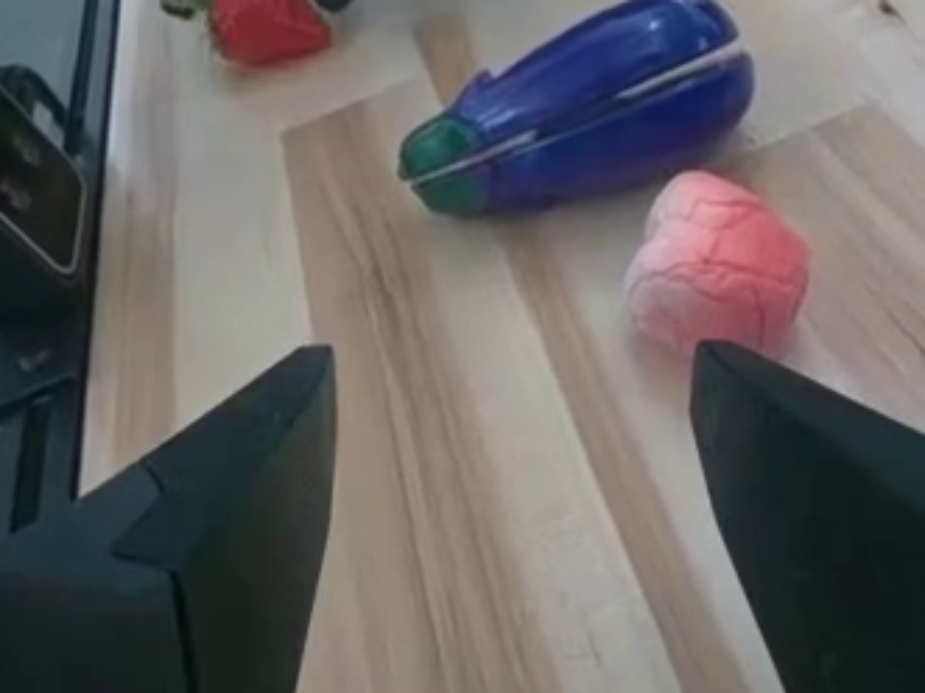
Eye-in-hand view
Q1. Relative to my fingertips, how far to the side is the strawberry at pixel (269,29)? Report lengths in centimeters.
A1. 5.7 centimeters to the left

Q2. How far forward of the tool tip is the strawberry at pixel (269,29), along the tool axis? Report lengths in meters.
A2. 0.166 meters

